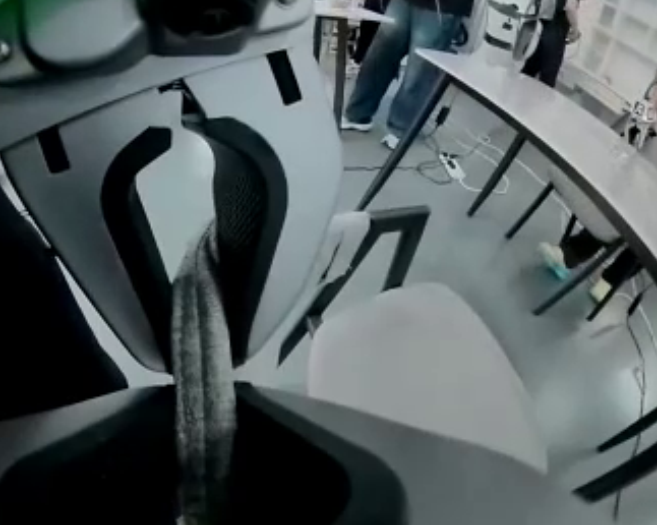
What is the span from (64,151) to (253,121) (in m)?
0.07

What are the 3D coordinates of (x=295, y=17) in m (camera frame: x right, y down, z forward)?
(-0.006, -0.103, 0.110)

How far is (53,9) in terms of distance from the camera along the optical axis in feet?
0.21

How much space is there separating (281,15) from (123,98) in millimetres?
76

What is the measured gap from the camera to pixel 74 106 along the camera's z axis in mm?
78

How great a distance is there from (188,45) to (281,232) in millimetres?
84

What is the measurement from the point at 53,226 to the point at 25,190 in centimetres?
2.0

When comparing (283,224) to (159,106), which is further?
(283,224)

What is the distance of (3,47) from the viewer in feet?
0.19

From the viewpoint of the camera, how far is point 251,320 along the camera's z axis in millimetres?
129

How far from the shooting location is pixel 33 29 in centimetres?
6.3

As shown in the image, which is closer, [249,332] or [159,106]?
[159,106]

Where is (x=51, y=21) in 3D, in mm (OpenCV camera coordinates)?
(-101, -99, 67)

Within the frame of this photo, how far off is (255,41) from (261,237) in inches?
3.16

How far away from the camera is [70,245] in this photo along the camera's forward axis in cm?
8.7

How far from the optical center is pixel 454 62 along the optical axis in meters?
0.89

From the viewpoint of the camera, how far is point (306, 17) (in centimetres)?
11.2

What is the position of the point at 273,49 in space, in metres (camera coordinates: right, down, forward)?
(-0.017, -0.085, 0.107)

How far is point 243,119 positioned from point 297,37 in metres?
0.05

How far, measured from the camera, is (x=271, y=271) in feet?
0.42
